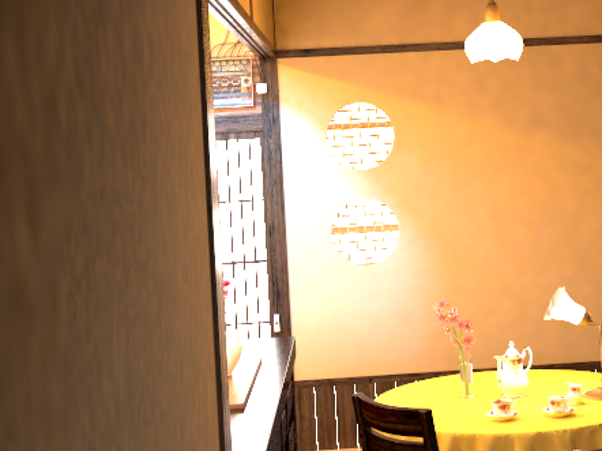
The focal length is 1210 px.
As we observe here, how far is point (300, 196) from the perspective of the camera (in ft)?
24.7

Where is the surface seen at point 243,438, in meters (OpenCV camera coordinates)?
(-0.18, 0.68, 4.00)

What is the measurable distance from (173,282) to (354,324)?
4.80 metres

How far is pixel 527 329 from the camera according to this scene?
754 cm

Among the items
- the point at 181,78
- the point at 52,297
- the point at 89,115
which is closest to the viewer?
the point at 52,297

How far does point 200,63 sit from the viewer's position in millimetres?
3543

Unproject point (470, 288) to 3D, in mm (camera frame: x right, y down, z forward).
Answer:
(1061, 393, 7537)

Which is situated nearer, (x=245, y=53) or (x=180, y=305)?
(x=180, y=305)

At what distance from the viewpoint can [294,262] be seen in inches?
298

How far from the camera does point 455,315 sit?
18.4ft

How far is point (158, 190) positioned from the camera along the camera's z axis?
2.68m

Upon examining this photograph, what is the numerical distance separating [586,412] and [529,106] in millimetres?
2764

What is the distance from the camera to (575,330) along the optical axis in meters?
7.53

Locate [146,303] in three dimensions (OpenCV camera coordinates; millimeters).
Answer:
(-304, 152, 2459)

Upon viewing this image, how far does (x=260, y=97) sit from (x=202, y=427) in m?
4.46

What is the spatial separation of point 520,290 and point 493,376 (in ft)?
5.19

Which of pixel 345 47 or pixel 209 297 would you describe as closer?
pixel 209 297

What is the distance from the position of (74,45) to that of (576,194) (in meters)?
5.94

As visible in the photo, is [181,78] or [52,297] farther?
[181,78]

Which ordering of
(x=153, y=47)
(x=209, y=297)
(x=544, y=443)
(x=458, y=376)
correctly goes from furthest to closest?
1. (x=458, y=376)
2. (x=544, y=443)
3. (x=209, y=297)
4. (x=153, y=47)

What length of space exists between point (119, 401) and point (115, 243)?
27 centimetres

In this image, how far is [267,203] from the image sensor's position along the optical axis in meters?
7.54

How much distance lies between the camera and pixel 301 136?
7507 millimetres
